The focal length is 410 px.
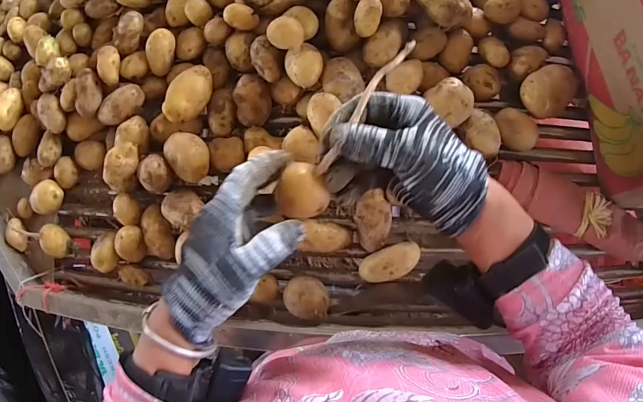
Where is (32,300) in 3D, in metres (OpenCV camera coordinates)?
(-0.397, 0.140, 0.440)

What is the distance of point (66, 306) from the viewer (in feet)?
1.43

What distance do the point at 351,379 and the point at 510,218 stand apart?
157 millimetres

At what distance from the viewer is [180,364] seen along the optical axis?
0.26 metres

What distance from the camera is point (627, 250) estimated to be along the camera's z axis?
1.308 feet

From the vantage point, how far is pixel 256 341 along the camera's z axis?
1.558 feet

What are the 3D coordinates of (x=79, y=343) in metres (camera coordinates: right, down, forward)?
(-0.498, 0.297, 0.692)

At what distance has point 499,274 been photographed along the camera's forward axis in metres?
0.28

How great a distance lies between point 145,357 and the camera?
10.12 inches

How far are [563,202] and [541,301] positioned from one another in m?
0.20

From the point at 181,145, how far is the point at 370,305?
0.28m

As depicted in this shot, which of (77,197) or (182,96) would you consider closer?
(182,96)

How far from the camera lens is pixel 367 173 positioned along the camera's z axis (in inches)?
12.60

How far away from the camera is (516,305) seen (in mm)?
284

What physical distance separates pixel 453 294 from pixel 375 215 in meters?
0.14

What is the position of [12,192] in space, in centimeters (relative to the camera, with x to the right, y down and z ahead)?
(-51.3, -1.1, 52.8)

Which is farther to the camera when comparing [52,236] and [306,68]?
[52,236]

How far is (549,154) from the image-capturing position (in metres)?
0.46

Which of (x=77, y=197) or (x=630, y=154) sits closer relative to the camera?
(x=630, y=154)

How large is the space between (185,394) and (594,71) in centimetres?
52.7

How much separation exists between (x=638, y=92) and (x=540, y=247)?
209 mm
